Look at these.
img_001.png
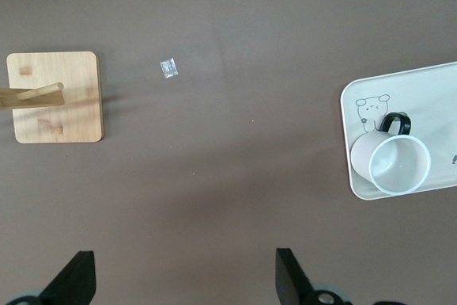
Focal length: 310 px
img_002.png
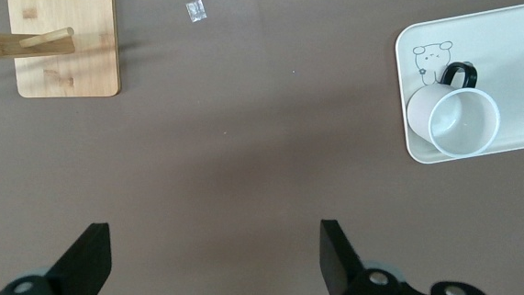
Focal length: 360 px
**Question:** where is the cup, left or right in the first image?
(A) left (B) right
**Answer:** (B) right

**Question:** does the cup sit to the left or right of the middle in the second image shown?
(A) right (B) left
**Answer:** (A) right

